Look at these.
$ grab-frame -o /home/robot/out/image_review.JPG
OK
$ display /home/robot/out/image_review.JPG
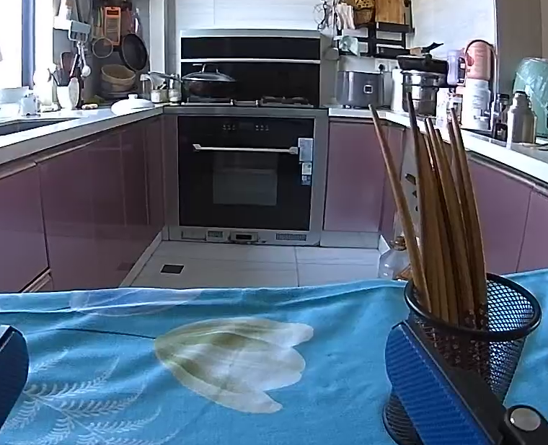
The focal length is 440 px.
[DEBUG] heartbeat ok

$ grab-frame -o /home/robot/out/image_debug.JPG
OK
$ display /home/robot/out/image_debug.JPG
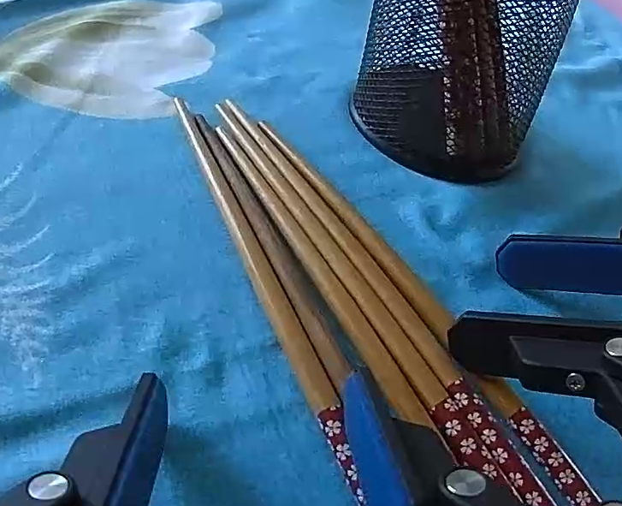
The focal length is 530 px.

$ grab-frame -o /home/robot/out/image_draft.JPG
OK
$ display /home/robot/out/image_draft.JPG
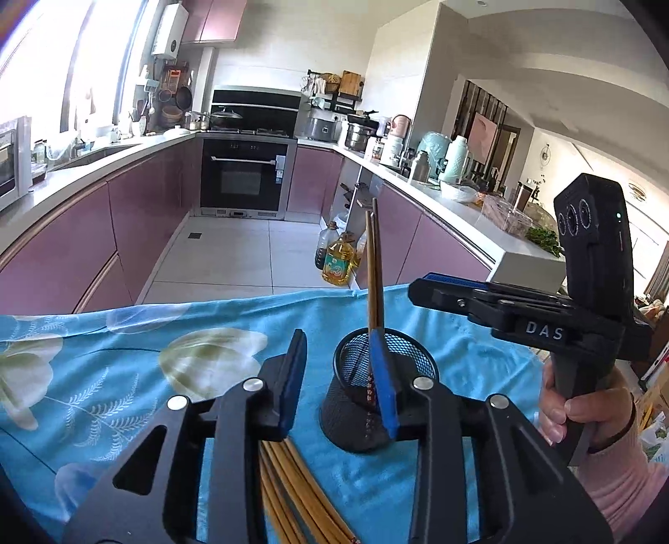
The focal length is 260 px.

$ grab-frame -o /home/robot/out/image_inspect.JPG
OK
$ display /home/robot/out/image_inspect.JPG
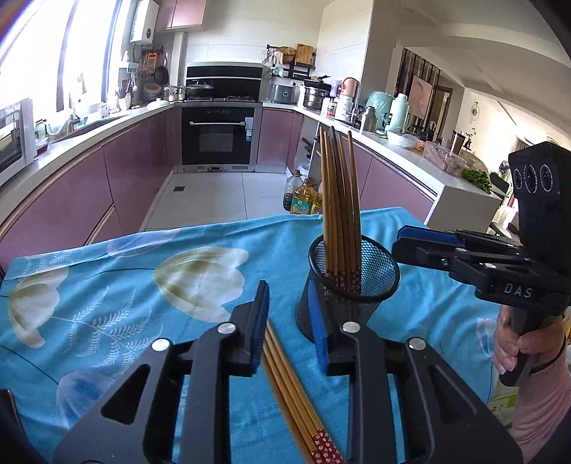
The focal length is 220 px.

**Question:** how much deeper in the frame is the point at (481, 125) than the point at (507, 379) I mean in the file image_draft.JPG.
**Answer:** 2.58 metres

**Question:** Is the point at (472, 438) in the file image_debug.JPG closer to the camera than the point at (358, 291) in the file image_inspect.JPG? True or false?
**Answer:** true

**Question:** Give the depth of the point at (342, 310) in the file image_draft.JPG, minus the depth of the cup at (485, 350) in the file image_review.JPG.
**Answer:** 0.17 metres

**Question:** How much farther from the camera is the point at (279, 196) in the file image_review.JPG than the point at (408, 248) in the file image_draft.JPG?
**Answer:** 1.45 metres

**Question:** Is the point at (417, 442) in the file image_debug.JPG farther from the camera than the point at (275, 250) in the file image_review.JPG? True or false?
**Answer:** false

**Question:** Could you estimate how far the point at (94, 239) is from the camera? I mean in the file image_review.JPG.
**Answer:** 1.50 metres

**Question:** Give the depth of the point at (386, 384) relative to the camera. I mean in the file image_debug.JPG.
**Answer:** 0.14 metres

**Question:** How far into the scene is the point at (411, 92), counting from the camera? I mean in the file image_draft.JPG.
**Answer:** 1.48 metres

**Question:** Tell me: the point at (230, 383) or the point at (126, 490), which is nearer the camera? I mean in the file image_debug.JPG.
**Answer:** the point at (126, 490)

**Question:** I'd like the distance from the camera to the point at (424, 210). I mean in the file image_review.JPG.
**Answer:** 0.29 metres

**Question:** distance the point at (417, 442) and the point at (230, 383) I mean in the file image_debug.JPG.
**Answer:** 0.06 metres

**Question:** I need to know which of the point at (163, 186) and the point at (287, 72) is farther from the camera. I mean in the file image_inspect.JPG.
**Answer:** the point at (287, 72)

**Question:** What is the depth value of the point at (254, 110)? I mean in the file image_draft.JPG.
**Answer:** 2.07 metres

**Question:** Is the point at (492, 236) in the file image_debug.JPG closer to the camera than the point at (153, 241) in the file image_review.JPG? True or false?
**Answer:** true

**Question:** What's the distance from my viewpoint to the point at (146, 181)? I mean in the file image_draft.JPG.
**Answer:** 1.04 metres

